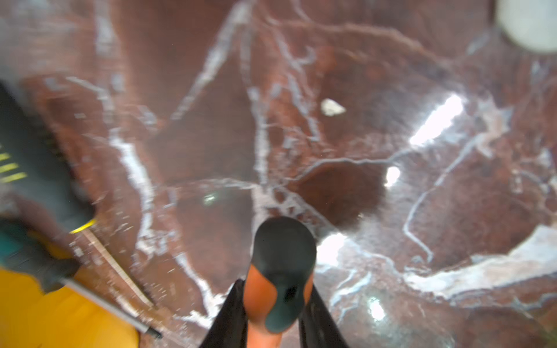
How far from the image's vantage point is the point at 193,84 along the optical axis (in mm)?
87

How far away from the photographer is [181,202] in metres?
0.118

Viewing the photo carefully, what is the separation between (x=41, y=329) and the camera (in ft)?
0.525

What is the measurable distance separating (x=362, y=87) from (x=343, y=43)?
0.015m

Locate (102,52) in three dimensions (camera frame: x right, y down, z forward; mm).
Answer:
(-80, -54, 92)

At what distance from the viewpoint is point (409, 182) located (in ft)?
0.257

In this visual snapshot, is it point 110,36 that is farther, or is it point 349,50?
point 110,36

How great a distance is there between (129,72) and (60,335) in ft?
0.711

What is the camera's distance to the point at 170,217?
4.96 inches

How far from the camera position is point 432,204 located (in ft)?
0.260

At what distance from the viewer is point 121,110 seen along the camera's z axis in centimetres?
10.3

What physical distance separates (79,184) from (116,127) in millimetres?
65

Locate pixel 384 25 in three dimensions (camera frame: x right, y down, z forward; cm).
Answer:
(3.6, -4.4, 6.2)

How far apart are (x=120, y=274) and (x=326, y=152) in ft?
0.667

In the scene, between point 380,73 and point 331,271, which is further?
point 331,271

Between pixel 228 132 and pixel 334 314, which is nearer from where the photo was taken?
pixel 228 132

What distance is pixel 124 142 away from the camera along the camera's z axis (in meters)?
0.111
